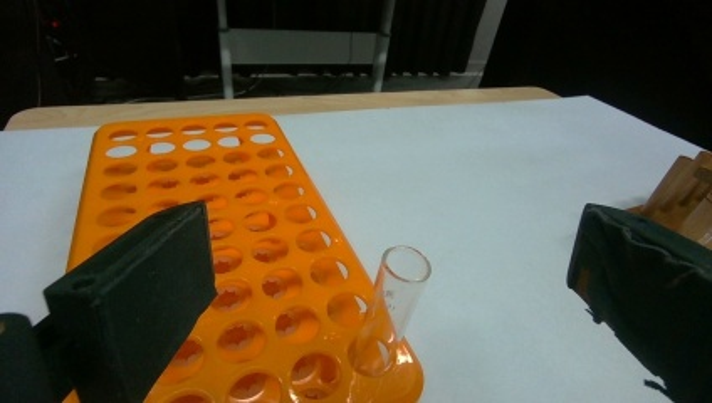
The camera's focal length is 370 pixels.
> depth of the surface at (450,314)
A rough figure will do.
Around 0.22 meters.
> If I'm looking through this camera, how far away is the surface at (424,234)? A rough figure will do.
Its depth is about 0.28 meters.
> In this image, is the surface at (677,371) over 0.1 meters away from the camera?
no
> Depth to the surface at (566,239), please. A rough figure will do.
0.30 meters from the camera.
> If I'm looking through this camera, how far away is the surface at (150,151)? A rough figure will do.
Around 0.24 meters.
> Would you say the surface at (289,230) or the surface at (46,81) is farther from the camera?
The more distant is the surface at (46,81).
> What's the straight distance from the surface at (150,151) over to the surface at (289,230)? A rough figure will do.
approx 0.12 meters
